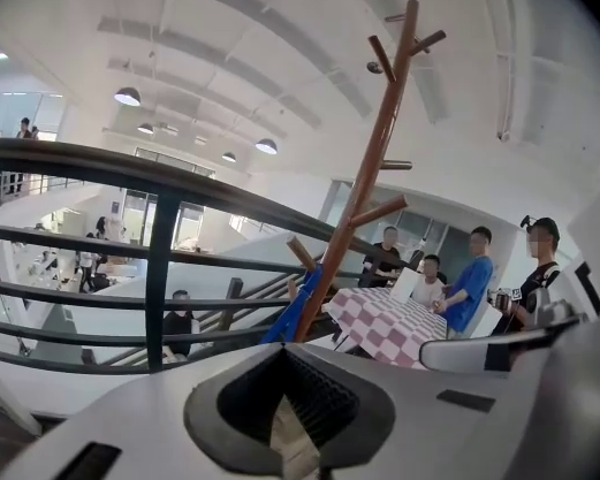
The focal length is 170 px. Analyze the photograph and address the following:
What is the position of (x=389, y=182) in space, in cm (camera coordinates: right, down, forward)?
(159.0, -103.4, 289.8)

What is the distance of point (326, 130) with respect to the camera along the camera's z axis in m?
4.125

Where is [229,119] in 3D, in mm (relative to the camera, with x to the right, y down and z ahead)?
(-1977, -3637, 4399)

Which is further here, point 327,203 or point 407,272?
point 327,203

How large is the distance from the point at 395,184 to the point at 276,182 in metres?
3.497

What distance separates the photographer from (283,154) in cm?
515.2

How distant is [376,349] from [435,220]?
4187 millimetres

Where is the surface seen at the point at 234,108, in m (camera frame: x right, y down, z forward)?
(-1.678, -3.616, 3.967)

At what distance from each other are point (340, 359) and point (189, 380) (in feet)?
0.232

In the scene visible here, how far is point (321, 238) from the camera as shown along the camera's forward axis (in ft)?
2.538

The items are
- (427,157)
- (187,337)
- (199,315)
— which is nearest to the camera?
(187,337)

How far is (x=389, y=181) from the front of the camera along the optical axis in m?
2.904

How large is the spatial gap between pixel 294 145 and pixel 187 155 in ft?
11.537

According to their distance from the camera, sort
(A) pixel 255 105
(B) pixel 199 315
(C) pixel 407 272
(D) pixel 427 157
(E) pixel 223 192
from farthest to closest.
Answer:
(A) pixel 255 105, (D) pixel 427 157, (B) pixel 199 315, (C) pixel 407 272, (E) pixel 223 192

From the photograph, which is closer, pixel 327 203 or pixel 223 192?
pixel 223 192

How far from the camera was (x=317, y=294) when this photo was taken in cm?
28.1

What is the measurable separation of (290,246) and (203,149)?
648.0 centimetres

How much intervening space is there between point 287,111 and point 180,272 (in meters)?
4.287

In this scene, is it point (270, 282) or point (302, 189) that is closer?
point (270, 282)

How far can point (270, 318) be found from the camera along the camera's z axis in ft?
8.741

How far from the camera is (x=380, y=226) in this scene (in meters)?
4.541

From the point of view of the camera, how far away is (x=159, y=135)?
3999mm

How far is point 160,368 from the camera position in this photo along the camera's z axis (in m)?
0.426
